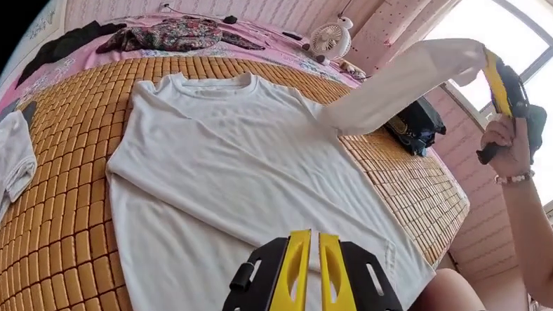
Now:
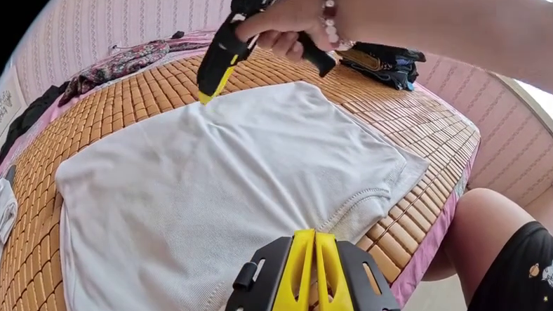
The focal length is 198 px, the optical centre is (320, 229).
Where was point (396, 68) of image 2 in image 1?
[418, 137]
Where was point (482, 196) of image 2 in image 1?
[448, 279]
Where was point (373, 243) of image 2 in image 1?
hidden
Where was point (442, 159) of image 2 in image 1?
[429, 239]
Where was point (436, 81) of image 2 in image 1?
[446, 144]
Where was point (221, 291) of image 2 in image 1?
out of view
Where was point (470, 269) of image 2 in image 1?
out of view
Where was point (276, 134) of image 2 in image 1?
[315, 199]
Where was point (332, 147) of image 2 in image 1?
[353, 221]
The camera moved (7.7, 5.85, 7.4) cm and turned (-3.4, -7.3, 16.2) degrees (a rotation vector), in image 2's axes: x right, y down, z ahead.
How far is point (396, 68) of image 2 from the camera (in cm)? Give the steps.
Match in image 1: (418, 137)
Lens distortion: too large to triangulate
Depth ~ 51.0 cm
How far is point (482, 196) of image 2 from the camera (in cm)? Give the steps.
Match in image 1: (448, 279)
Lens distortion: too large to triangulate
Depth ~ 29.0 cm
